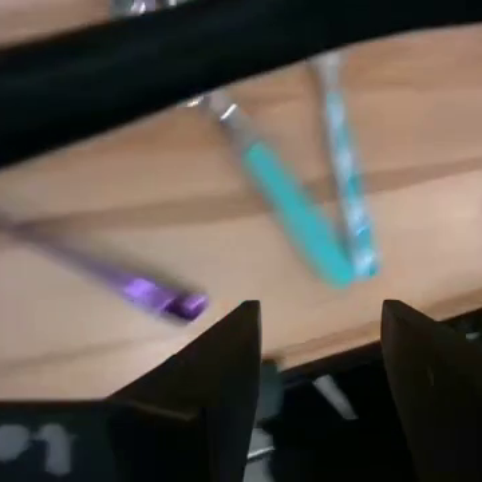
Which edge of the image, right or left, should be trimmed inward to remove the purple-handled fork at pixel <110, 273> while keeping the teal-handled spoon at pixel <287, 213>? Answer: Left.
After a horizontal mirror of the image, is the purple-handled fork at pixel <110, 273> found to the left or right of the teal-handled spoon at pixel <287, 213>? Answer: Right.
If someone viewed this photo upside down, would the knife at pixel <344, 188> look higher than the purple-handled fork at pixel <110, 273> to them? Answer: No.
